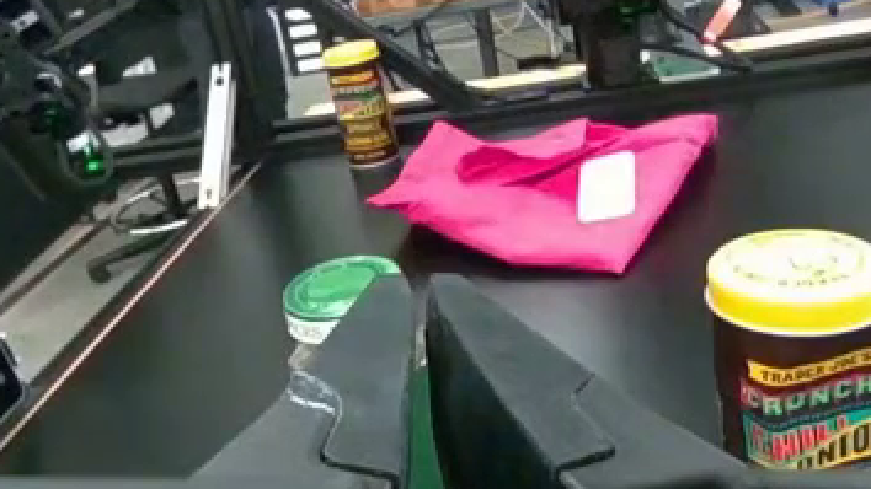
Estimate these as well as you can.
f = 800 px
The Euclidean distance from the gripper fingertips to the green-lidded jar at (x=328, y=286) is 179 mm.
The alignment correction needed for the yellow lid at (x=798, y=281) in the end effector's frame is 114 mm to the right and 51 mm down.
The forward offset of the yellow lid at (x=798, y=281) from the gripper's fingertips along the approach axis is 105 mm.
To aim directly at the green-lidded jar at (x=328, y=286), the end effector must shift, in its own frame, down.
